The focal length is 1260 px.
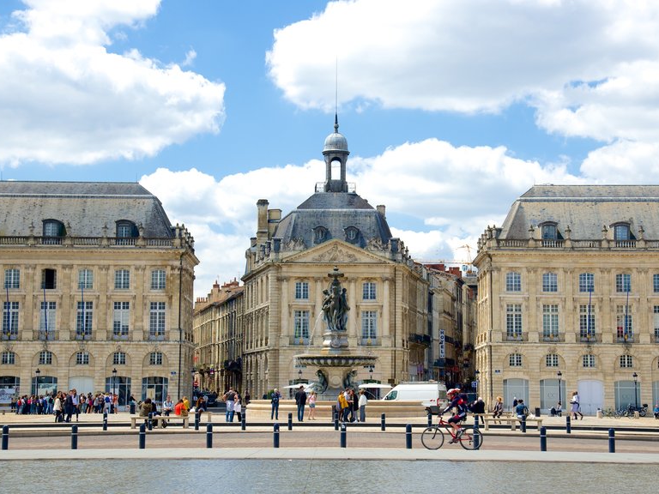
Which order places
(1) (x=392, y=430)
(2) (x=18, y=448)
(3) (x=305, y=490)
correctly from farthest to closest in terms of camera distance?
(1) (x=392, y=430)
(2) (x=18, y=448)
(3) (x=305, y=490)

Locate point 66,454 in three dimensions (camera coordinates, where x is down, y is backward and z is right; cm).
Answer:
(516, -3130, -652)

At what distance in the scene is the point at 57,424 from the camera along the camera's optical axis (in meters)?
46.0

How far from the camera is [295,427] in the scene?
158ft

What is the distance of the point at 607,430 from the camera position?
47121 mm

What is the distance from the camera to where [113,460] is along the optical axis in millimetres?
30080

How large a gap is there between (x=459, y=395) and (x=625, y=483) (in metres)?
10.7

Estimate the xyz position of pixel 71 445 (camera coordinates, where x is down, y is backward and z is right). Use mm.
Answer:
(5334, -33867, -6921)

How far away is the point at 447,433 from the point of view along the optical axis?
3618 centimetres

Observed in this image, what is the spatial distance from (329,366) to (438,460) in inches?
1071

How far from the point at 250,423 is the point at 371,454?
51.1ft

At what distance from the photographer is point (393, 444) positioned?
119 feet

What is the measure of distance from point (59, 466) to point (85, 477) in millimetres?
2714

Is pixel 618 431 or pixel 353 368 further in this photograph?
pixel 353 368

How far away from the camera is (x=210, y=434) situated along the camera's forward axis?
33.8 meters

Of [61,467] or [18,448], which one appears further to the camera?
[18,448]

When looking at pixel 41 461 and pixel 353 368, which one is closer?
pixel 41 461

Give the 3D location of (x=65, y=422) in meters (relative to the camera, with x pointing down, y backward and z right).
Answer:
(7.10, -51.07, -10.68)

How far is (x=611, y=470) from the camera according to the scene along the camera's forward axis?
28.2 meters

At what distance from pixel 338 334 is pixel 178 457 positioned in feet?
90.7

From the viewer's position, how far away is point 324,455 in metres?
30.8

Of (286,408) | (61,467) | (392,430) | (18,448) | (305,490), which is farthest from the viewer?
(286,408)

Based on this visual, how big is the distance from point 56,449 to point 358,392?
83.5 feet
